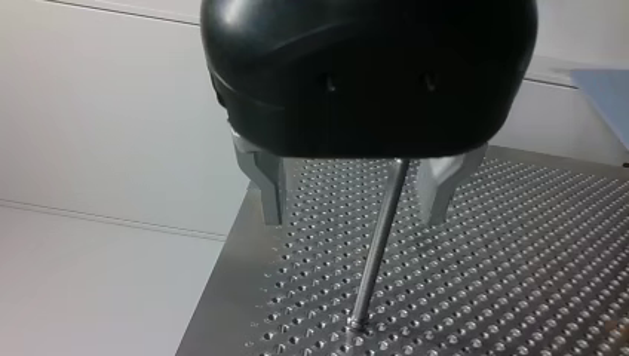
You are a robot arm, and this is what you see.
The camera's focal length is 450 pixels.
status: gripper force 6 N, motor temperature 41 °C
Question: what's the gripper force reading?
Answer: 6 N

Question: Depth to the spot at (347, 273), please. Use mm. Roughly is fine.
Answer: 432

Question: What's the camera's distance to the upright post at pixel (379, 251), in mm? Roughly is fine.
Answer: 334

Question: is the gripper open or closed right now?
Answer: it's open, with a clear gap between its two fingers.

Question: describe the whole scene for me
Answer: a dark, rounded gripper body with two grey fingers fills the top of the view. below it is a metal surface covered in rows of holes, with a slim metal rod sticking up from it. there are plain white panels on the left and behind, and a bit of a blue-grey sheet at the right edge.

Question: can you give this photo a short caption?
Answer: a robot gripper hovers by a thin metal rod standing on a perforated metal surface.

